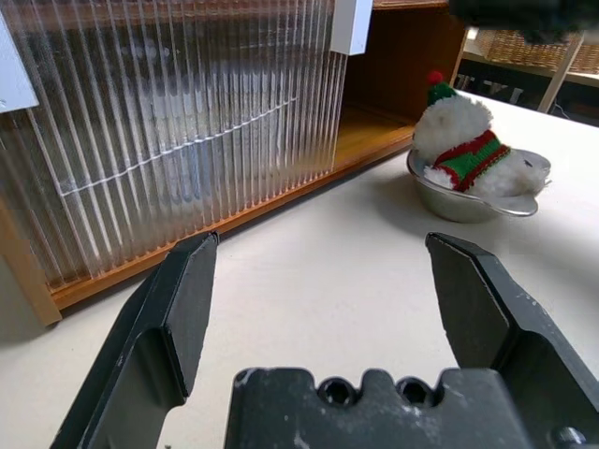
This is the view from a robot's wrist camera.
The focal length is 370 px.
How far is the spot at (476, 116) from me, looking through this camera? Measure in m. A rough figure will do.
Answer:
approximately 0.33 m
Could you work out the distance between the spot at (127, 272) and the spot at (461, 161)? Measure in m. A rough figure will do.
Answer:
approximately 0.30 m
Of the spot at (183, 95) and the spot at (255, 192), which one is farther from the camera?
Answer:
the spot at (255, 192)
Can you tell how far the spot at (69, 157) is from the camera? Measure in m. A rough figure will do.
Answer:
approximately 0.19 m
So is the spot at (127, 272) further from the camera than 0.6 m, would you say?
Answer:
nope
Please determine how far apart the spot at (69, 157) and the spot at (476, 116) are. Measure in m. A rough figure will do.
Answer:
approximately 0.32 m
